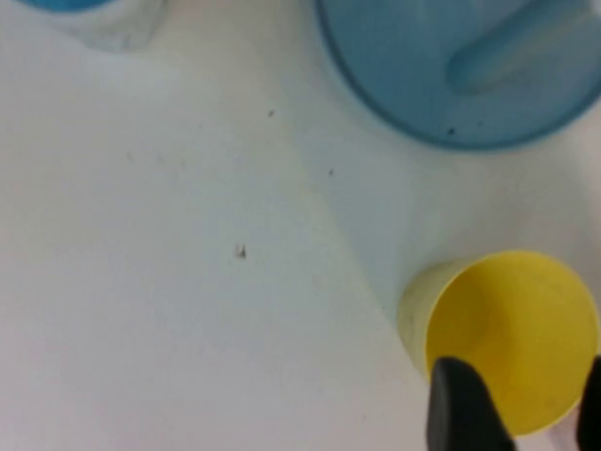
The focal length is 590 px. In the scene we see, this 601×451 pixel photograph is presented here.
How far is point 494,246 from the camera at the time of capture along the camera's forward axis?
0.36 metres

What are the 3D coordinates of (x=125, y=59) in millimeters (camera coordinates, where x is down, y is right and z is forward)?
(-93, -99, 336)

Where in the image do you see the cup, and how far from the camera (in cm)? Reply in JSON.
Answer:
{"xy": [509, 336], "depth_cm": 34.0}

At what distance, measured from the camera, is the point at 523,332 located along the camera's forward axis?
1.075ft

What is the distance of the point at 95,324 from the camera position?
1.073ft

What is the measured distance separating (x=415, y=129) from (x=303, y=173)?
0.237ft

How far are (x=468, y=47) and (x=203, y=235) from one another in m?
0.18

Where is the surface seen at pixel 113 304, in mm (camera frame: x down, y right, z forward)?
(44, -105, 329)

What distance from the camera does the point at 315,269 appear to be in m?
0.35

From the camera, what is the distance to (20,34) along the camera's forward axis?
326 mm

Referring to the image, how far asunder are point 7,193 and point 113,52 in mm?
97

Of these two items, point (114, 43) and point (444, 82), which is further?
point (444, 82)

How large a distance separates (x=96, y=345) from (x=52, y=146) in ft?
0.37

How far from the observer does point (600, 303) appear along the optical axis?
1.195 ft

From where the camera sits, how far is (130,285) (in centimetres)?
33.1

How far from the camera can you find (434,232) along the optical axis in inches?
13.99

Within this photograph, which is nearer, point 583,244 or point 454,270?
point 454,270
